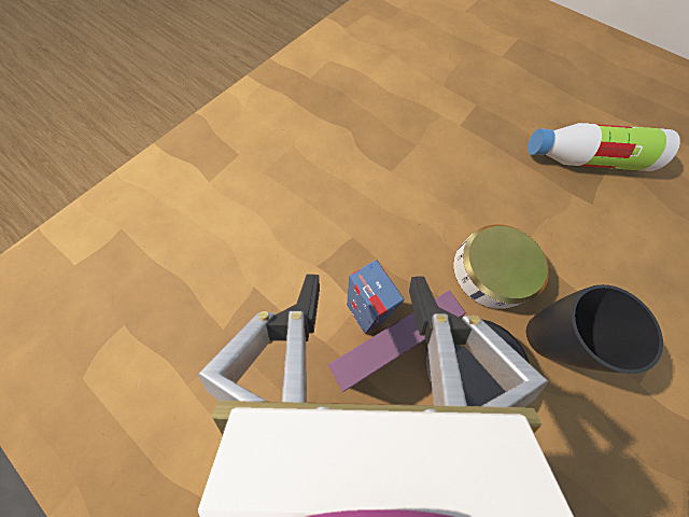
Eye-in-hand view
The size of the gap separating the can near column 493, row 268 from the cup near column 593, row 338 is 1.2 cm.
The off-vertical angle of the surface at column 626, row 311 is 4 degrees.
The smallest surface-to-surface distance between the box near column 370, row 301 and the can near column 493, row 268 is 9.1 cm.
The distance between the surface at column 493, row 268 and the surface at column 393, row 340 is 13.6 cm.
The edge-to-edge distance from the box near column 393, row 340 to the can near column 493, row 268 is 4.4 cm.
